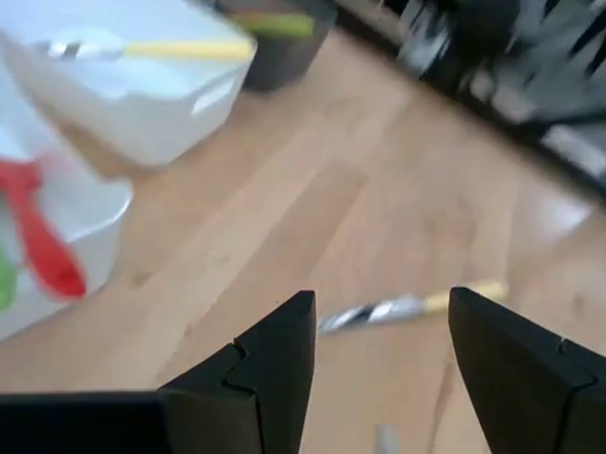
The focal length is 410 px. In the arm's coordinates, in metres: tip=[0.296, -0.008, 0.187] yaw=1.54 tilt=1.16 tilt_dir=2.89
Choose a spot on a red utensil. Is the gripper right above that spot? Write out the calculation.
Red utensil: at (11, 177)
Spot straight below the gripper: below the picture
Gap right in the picture ≈ -0.159 m
Gap up in the picture ≈ 0.129 m
Picture right, in the arm's axes = (cos(yaw), sin(yaw)) = (cos(1.54), sin(1.54)) = (0.031, 1.000)
Picture up, in the arm's axes = (-sin(yaw), cos(yaw)) = (-1.000, 0.031)
Move = gap right · picture right + gap up · picture up = -0.159 · (0.031, 1.000) + 0.129 · (-1.000, 0.031) = (-0.134, -0.155) m
Target = tip + move = (0.296, -0.008) + (-0.134, -0.155) = (0.162, -0.163) m
Distance to move = √((-0.134)² + (-0.155)²) = 0.205 m
Lined up (within 0.02 m)? 0.205 ≥ 0.02, so no
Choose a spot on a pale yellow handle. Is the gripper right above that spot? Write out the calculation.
Pale yellow handle: at (235, 51)
Spot straight below the gripper: below the picture
Gap right in the picture ≈ -0.068 m
Gap up in the picture ≈ 0.312 m
Picture right, in the arm's axes = (cos(yaw), sin(yaw)) = (cos(1.54), sin(1.54)) = (0.031, 1.000)
Picture up, in the arm's axes = (-sin(yaw), cos(yaw)) = (-1.000, 0.031)
Move = gap right · picture right + gap up · picture up = -0.068 · (0.031, 1.000) + 0.312 · (-1.000, 0.031) = (-0.314, -0.058) m
Target = tip + move = (0.296, -0.008) + (-0.314, -0.058) = (-0.018, -0.066) m
Distance to move = √((-0.314)² + (-0.058)²) = 0.319 m
Lined up (within 0.02 m)? 0.319 ≥ 0.02, so no
